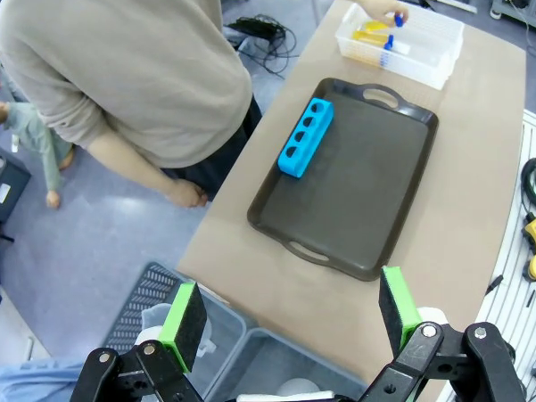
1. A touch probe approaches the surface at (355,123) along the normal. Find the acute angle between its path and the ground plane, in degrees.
Approx. 89°
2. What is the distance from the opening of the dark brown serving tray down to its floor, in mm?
Approx. 24 mm
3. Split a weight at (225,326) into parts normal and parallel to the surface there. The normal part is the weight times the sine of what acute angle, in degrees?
Approx. 89°
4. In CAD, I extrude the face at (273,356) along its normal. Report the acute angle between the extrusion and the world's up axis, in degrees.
Approx. 2°
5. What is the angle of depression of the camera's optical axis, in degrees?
Approx. 67°
